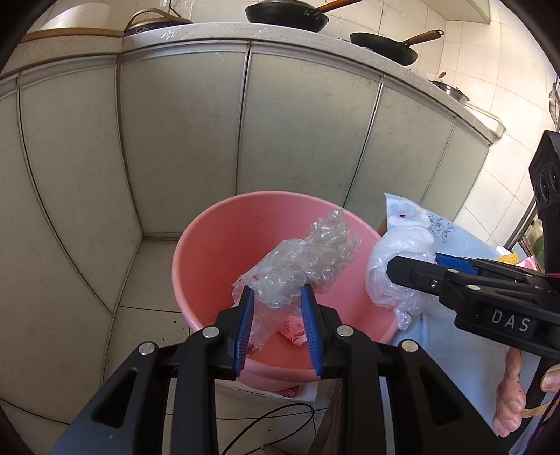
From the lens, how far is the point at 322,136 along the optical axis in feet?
1.95

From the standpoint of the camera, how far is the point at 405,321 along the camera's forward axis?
151 mm

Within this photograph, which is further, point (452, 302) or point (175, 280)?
point (175, 280)

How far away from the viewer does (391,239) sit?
14.6cm

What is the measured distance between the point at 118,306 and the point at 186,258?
24.08 inches

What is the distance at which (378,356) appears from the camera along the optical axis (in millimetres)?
65

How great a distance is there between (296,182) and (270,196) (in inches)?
17.66

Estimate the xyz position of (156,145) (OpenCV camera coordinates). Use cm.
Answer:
(-36.7, -27.8, 53.3)

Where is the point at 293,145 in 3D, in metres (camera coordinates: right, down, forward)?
(0.042, -0.278, 0.606)

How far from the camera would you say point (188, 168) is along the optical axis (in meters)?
0.61

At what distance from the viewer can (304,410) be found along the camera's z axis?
0.45 m

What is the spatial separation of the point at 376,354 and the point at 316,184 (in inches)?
27.19

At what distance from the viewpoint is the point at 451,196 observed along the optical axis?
81.6 cm

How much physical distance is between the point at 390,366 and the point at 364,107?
684mm

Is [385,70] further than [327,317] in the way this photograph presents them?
Yes

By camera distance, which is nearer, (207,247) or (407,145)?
(207,247)

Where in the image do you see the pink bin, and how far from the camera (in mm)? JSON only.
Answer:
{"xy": [196, 252], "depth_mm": 205}

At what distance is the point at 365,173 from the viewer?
69.9cm
